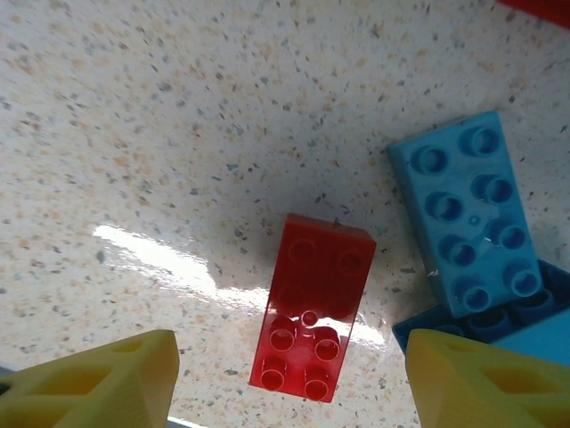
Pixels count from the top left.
1. Given the gripper's current pointing direction, how far ahead of the fingertips is the light-blue brick located at column 468, row 224?
Approx. 3.3 centimeters
2. What translation, sideways and vertical only, points the jaws at the light-blue brick located at column 468, row 224?
Right 5.8 centimeters and up 2.0 centimeters
3. How far ahead, along the approach direction, is the red brick located at column 312, row 308 from the gripper fingers?
Approx. 2.7 centimeters
4. Looking at the image, how far left or right of the fingertips is the red brick located at column 312, row 308?
Right 0.7 centimeters
